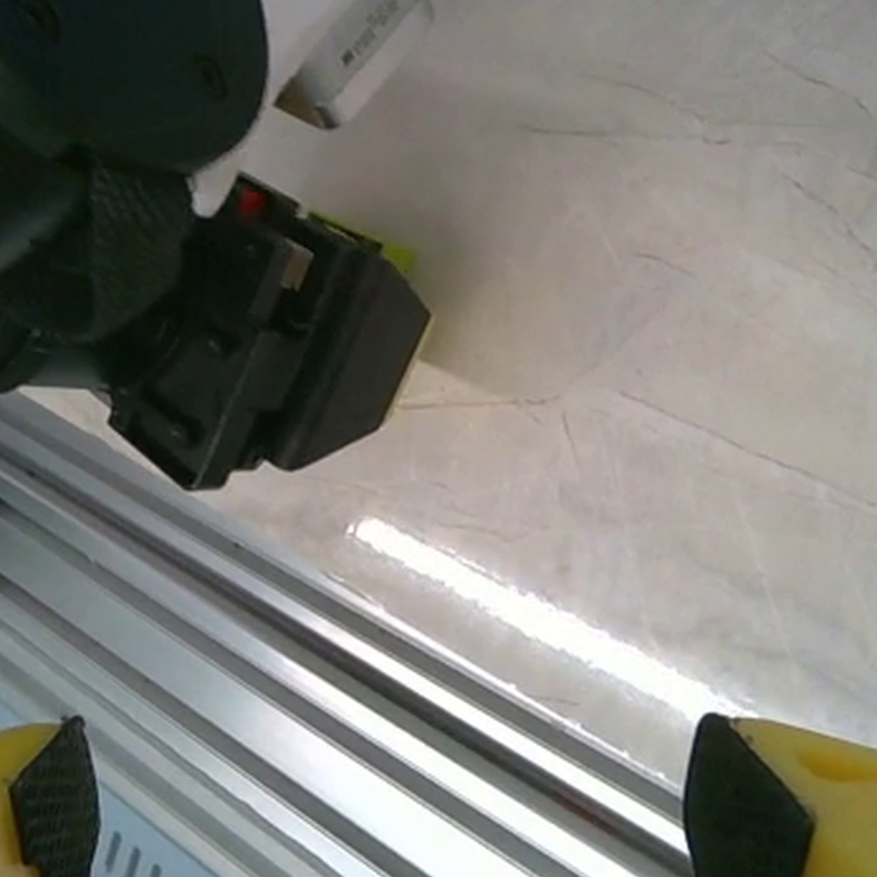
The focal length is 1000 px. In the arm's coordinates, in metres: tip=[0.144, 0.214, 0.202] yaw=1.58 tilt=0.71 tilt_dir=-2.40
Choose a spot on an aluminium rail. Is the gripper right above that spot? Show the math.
Aluminium rail: pixel (337, 673)
Spot straight below the gripper: (754, 558)
Offset right in the picture ~ -0.133 m
Offset up in the picture ~ -0.045 m
Picture right, in the arm's axes = (cos(yaw), sin(yaw)) = (cos(1.58), sin(1.58)) = (-0.009, 1.000)
Picture up, in the arm's axes = (-sin(yaw), cos(yaw)) = (-1.000, -0.009)
Move = offset right * picture right + offset up * picture up = -0.133 * (-0.009, 1.000) + (-0.045) * (-1.000, -0.009) = (0.046, -0.133) m
Goal = tip + move = (0.144, 0.214) + (0.046, -0.133) = (0.190, 0.081) m
Distance to move = sqrt(0.046**2 + (-0.133)**2) = 0.141 m
Lined up (within 0.02 m)? 0.141 >= 0.02, so no
